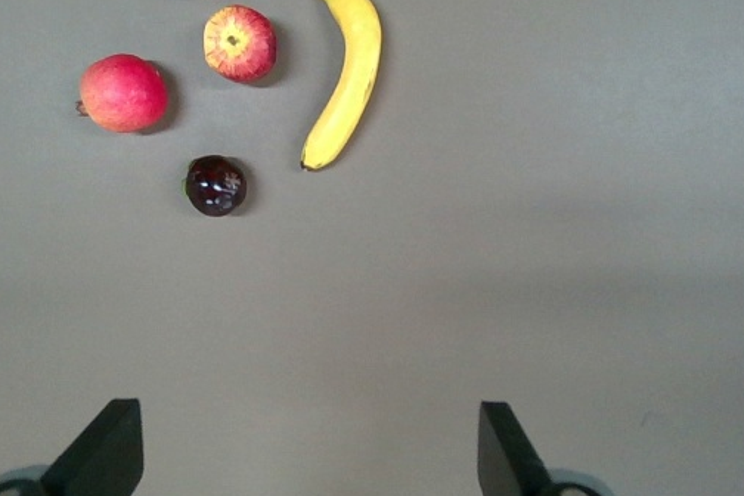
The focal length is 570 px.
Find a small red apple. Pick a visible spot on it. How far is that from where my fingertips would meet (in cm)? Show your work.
Where the fingertips would meet: at (309, 430), depth ≈ 16.4 cm
Small red apple: at (238, 34), depth ≈ 52.2 cm
Ahead = object depth - fingertip depth = 52.2 - 16.4 = 35.8 cm
Right of the fingertips ≈ -8.8 cm
Down from the fingertips ≈ -22.7 cm
Straight-line distance = √(ahead² + right² + down²) = √(35.8² + (-8.8)² + (-22.7)²) = 43.3 cm
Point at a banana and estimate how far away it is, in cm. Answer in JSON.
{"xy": [352, 9], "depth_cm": 54.4}
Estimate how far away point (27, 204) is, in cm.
61.8
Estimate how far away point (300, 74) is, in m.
0.588
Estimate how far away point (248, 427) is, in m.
0.640
